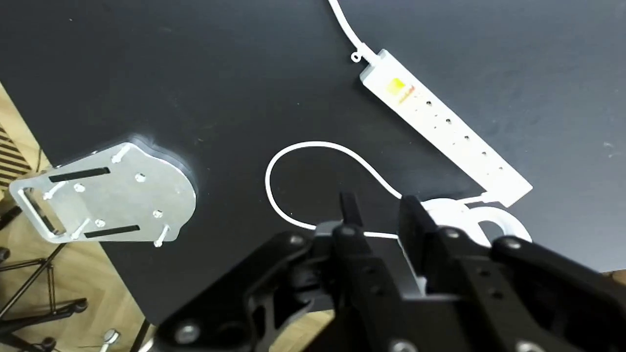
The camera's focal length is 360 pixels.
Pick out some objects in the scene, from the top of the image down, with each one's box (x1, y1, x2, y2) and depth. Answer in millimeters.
- white power strip: [360, 49, 532, 207], 478 mm
- silver metal plate: [9, 142, 196, 247], 572 mm

